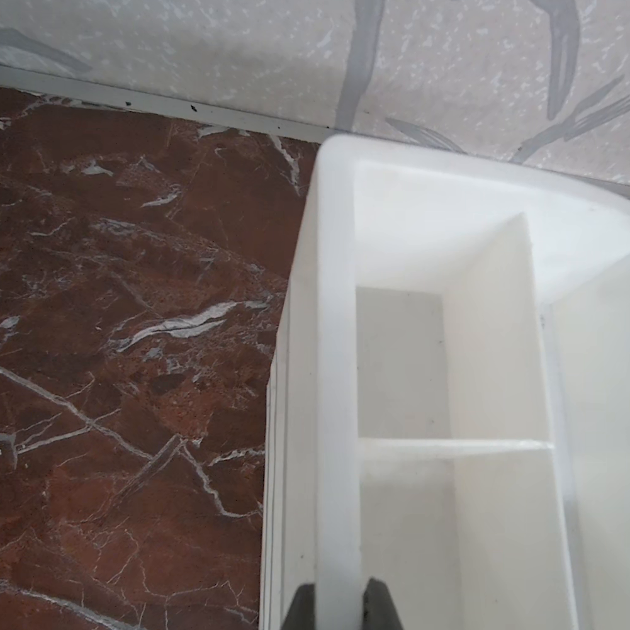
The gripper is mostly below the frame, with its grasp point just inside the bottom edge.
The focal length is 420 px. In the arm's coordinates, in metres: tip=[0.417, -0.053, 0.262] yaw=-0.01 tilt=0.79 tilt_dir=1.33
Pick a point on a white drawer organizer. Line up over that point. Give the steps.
White drawer organizer: at (505, 452)
Where the gripper would land: (342, 604)
Error right in the image ≈ 0.059 m
Error up in the image ≈ 0.035 m
Image right, in the arm's axes = (cos(yaw), sin(yaw)) = (cos(-0.01), sin(-0.01)) = (1.000, -0.010)
Image up, in the arm's axes = (-sin(yaw), cos(yaw)) = (0.010, 1.000)
Move = error right × image right + error up × image up = 0.059 × (1.000, -0.010) + 0.035 × (0.010, 1.000) = (0.059, 0.034) m
Target = tip + move = (0.417, -0.053) + (0.059, 0.034) = (0.476, -0.019) m
Length of the move = √(0.059² + 0.034²) = 0.068 m
Lined up to begin with (within 0.02 m)? 0.068 ≥ 0.02, so no
